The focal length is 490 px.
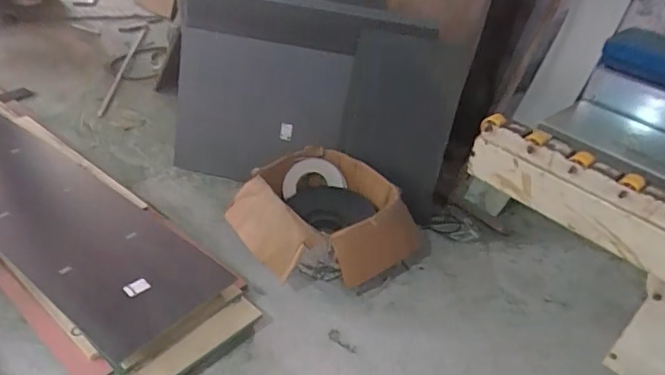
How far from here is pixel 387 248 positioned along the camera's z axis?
1.589 m

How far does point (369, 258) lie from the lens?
160.7 centimetres

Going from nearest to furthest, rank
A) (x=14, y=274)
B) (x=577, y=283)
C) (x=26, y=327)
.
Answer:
(x=26, y=327), (x=14, y=274), (x=577, y=283)

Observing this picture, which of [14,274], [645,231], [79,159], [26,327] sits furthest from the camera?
[79,159]

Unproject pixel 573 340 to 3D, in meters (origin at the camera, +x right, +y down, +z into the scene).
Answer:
(0.745, 0.475, 1.501)

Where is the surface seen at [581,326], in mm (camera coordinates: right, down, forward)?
(791, 445, 1545)

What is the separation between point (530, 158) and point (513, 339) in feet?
3.445

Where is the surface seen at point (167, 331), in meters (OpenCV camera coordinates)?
(-0.451, 0.394, 1.299)

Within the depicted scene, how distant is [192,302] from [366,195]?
79.2 cm

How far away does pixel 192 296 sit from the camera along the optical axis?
1404 mm

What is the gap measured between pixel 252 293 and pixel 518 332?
2.822 ft

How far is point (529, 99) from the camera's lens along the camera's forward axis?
2.169 metres

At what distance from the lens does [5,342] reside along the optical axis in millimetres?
1311

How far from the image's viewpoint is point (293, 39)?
202.7 cm

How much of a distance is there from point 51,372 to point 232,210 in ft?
2.433

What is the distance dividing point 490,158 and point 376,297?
1.018m

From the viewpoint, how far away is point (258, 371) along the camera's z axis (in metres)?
1.348

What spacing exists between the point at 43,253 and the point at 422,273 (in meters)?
1.288

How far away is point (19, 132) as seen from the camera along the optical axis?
207.0 centimetres

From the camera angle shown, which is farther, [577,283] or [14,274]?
[577,283]

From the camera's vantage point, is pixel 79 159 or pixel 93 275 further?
pixel 79 159

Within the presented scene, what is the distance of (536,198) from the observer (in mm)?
665

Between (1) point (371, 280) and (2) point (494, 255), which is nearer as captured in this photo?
(1) point (371, 280)
